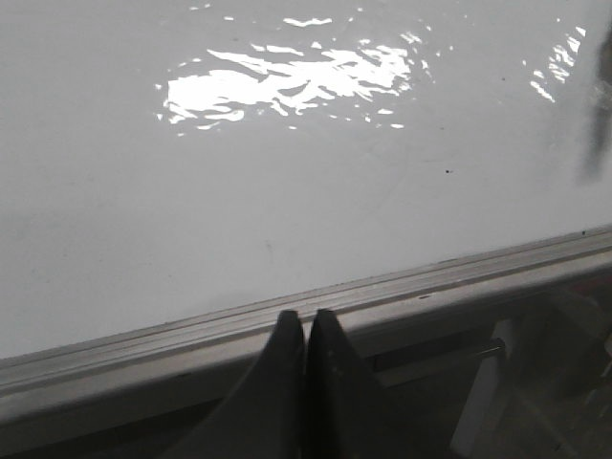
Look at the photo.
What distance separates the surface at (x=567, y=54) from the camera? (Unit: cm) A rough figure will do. approx. 23 centimetres
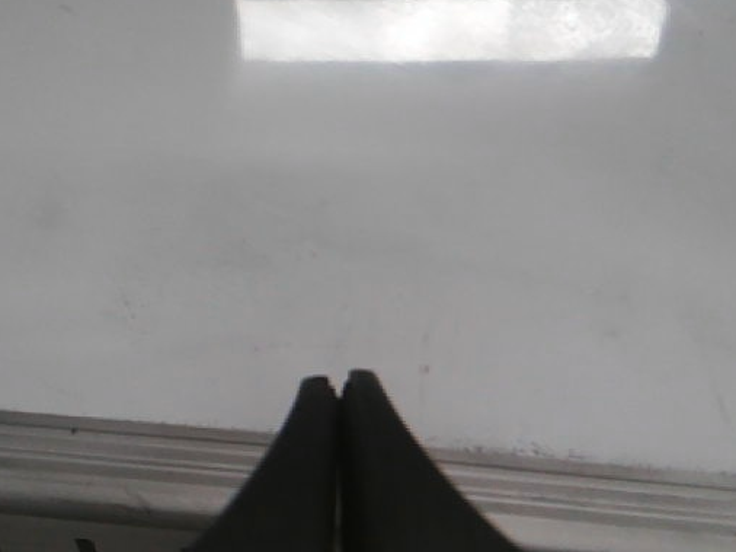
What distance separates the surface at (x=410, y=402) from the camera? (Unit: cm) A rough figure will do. approx. 18 centimetres
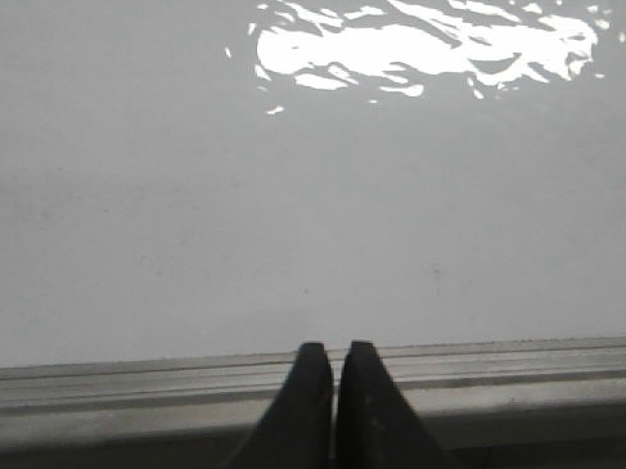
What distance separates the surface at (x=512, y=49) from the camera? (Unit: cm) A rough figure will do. approx. 19 centimetres
